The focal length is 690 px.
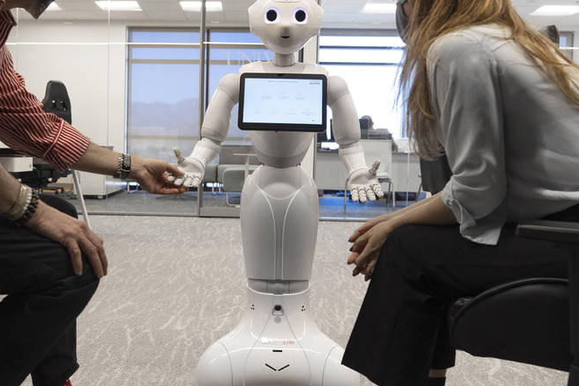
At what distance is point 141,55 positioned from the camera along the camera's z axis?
7.07 metres

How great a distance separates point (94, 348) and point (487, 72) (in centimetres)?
172

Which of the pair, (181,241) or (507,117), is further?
(181,241)

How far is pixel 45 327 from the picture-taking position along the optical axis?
116 centimetres

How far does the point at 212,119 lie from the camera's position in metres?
2.26

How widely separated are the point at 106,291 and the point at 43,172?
148 centimetres

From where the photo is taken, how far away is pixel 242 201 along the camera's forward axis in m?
2.21

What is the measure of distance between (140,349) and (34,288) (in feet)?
4.32

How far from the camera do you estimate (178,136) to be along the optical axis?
7.14m

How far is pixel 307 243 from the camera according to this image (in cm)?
214

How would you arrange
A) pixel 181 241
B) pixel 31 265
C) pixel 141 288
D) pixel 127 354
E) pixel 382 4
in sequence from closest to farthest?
pixel 31 265 → pixel 127 354 → pixel 141 288 → pixel 181 241 → pixel 382 4

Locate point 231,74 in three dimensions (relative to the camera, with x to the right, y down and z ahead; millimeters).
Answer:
(-192, -391, 2265)

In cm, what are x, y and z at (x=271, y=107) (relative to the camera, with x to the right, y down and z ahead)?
(-6, -26, 209)

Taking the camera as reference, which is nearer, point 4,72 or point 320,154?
point 4,72

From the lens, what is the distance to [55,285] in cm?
115

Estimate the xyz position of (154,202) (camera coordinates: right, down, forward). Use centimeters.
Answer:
(-163, 11, 813)

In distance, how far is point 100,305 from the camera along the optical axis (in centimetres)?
303

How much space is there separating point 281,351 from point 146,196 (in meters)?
7.00

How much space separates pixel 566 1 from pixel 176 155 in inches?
246

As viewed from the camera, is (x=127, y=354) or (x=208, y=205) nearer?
(x=127, y=354)

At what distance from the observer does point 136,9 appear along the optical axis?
22.7ft

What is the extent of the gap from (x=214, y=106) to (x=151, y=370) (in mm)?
888

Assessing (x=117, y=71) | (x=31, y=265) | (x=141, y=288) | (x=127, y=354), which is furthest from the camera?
(x=117, y=71)
